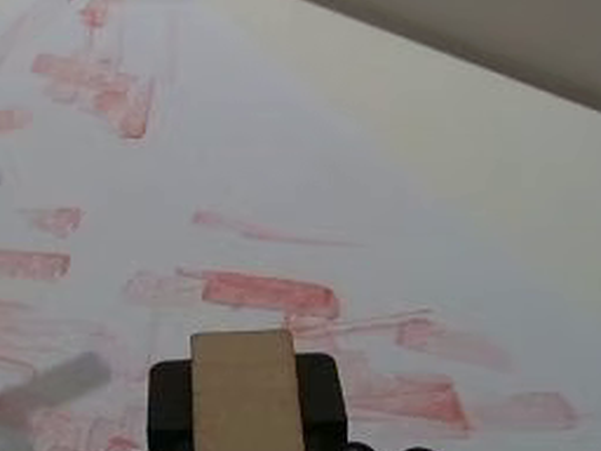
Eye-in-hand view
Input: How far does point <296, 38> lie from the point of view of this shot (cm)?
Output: about 37.7 cm
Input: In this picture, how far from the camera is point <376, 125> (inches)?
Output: about 13.7 in
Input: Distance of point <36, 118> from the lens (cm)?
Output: about 32.8 cm
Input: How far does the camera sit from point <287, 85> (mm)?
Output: about 357 mm
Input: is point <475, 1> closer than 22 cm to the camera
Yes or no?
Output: no
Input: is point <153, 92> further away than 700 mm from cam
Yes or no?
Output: no
